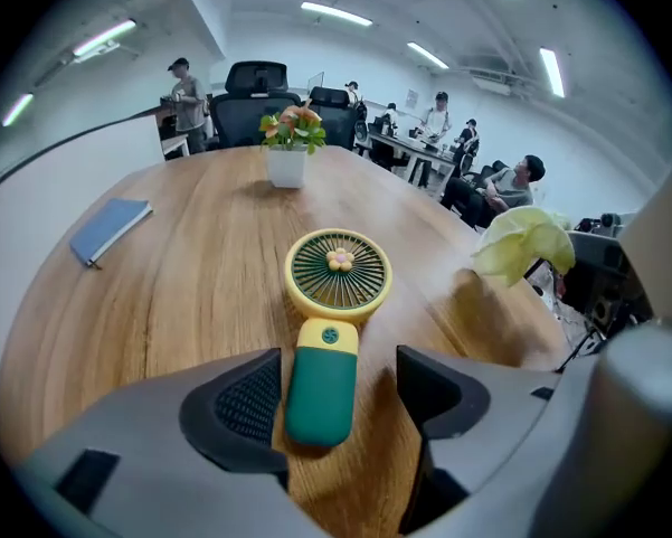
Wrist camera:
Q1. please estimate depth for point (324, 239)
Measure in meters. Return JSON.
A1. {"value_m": 0.116}

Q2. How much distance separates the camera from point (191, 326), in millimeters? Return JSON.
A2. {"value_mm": 112}

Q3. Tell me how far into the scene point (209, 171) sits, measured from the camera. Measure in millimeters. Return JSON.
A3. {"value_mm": 344}

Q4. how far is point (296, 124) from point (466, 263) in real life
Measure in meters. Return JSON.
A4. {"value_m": 0.347}

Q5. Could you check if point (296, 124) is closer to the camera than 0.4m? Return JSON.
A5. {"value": true}

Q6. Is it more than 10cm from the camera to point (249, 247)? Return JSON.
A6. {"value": true}

